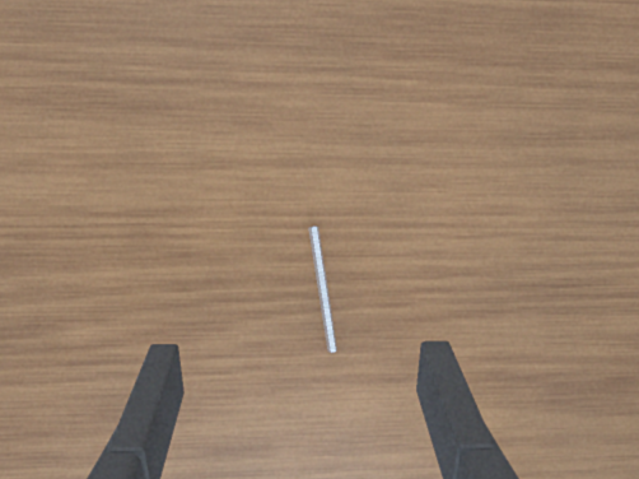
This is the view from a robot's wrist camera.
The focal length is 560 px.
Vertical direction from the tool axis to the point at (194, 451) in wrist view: Down
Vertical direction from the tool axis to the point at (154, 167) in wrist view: Up
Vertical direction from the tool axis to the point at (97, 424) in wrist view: Down
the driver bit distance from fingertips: 13.5 centimeters
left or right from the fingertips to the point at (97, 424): Left
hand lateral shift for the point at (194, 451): Left by 5.4 centimeters
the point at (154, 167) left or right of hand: Left
